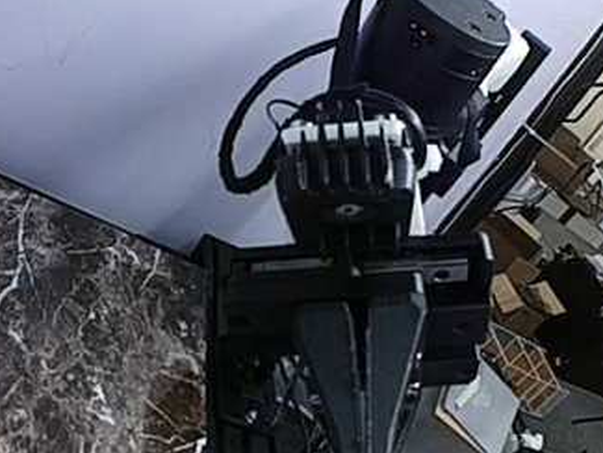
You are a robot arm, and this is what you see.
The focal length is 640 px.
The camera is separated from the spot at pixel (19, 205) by 26 in.
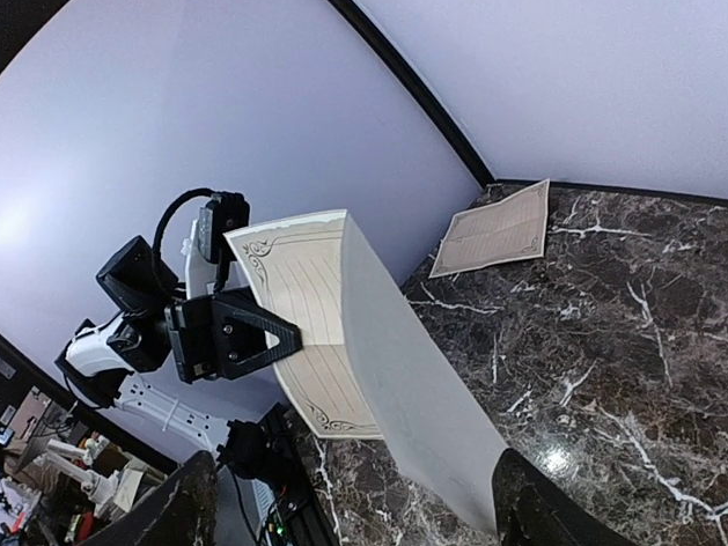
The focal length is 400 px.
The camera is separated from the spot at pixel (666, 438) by 12 in.
